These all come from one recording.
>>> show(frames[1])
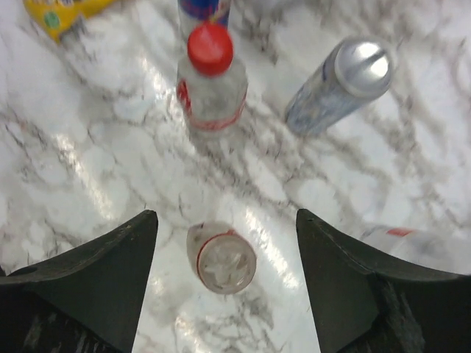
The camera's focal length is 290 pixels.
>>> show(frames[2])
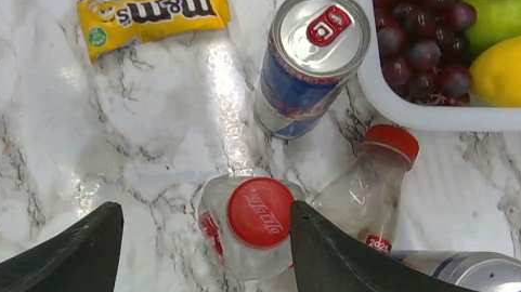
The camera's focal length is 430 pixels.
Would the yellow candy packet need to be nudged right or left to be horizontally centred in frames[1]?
right
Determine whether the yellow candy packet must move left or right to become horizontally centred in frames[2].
right
